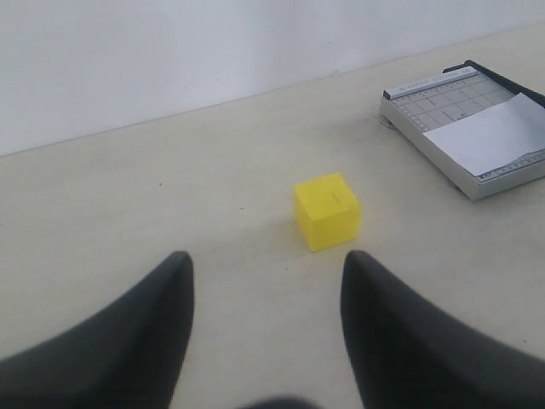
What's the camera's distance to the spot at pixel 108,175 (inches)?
24.5 inches
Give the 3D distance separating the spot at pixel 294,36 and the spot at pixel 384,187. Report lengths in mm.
309 millimeters
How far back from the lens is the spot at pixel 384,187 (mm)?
568 millimeters
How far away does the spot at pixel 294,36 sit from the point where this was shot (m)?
0.697 meters
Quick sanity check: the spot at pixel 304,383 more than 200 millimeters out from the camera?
Yep
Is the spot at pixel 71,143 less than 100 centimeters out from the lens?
Yep
